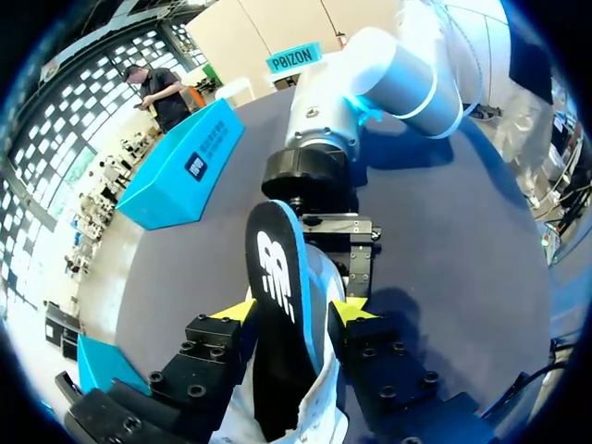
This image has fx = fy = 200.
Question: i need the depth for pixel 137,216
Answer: 42.1 cm

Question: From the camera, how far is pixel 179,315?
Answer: 28.4 cm

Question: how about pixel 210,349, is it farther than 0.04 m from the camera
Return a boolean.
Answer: True

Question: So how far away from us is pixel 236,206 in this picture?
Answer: 36.9 cm

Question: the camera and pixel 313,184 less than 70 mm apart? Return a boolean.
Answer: False

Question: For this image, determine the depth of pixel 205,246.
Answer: 34.7 cm

